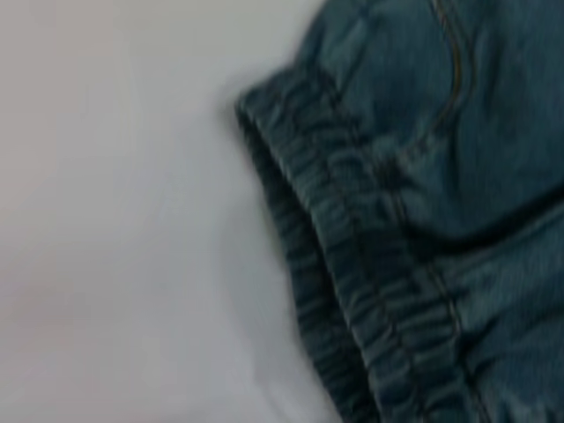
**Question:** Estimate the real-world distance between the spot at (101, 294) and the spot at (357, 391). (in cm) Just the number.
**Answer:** 13.5

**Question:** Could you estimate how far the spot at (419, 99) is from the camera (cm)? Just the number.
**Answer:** 28.1

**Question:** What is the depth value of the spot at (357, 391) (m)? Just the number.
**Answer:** 0.252

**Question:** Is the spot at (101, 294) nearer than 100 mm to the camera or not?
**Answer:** No.

